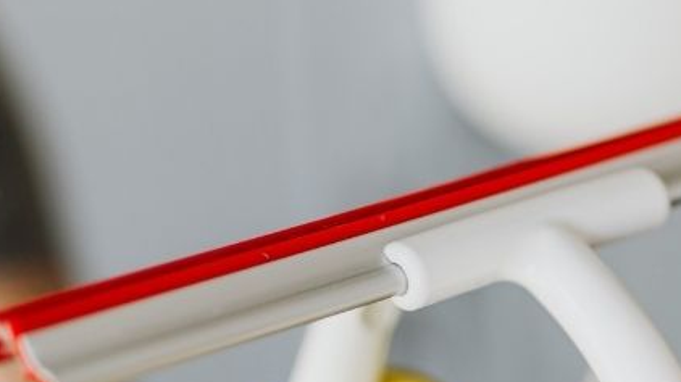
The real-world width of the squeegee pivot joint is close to 0.7 inches.
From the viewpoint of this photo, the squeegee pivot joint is 22.5 inches away.
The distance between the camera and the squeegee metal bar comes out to 21.6 inches.
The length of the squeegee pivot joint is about 2.6 inches.
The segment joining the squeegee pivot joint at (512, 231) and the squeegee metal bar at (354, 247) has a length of 1.7 inches.
